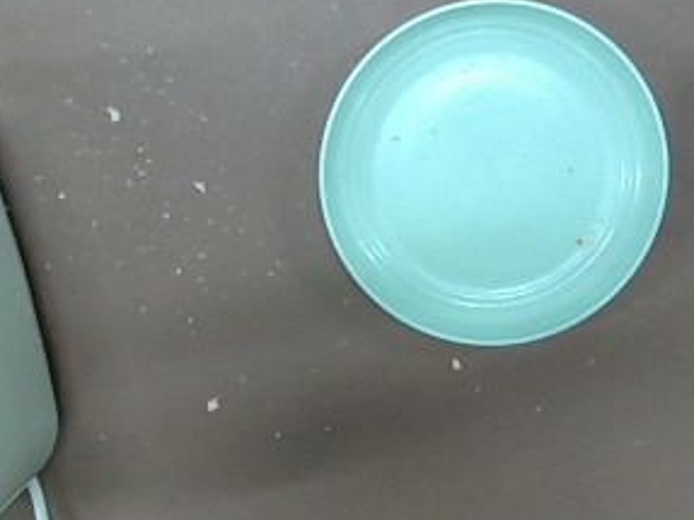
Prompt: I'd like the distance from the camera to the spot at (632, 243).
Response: 53.6 centimeters

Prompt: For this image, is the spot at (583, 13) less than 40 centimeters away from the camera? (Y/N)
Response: N

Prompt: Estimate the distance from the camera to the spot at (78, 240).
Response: 56.8 centimeters

